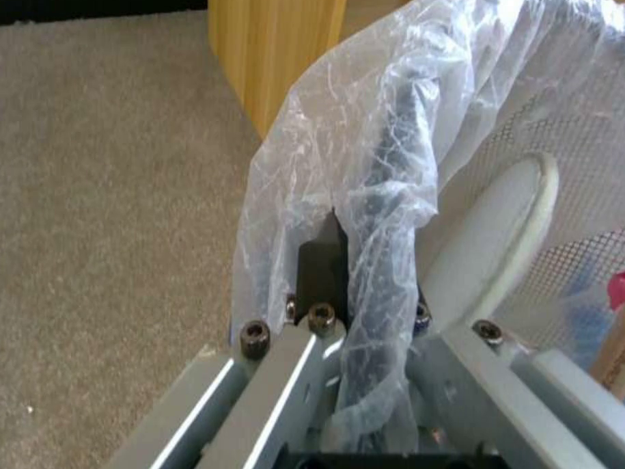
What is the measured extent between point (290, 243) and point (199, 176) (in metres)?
0.447

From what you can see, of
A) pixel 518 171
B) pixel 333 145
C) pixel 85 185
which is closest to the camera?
pixel 333 145

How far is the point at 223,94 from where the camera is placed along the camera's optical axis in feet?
2.214

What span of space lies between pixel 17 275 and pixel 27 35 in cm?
43.9

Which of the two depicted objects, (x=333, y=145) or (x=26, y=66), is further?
(x=26, y=66)

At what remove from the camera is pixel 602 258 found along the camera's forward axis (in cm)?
19.4

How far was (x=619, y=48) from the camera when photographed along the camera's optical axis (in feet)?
0.501

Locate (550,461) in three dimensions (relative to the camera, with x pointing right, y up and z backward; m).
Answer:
(0.045, -0.032, -0.061)

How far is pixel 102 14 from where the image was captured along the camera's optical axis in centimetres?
68.2

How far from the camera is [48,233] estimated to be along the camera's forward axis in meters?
0.434

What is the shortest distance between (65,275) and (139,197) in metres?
0.127

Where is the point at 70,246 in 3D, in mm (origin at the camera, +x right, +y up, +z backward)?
(-315, -12, -431)

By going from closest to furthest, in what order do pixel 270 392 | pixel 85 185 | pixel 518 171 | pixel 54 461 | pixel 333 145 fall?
pixel 270 392 < pixel 333 145 < pixel 518 171 < pixel 54 461 < pixel 85 185

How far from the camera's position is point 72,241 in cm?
43.5

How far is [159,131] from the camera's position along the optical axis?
57.7cm

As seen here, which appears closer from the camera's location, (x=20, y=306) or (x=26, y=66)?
(x=20, y=306)

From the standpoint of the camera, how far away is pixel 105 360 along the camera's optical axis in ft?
1.215

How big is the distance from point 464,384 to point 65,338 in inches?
17.15

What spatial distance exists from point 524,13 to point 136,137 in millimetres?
567

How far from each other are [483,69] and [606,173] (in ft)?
0.316

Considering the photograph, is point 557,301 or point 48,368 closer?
point 557,301

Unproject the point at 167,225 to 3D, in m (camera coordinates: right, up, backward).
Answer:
(-0.208, 0.009, -0.481)

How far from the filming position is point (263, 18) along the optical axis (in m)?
0.542
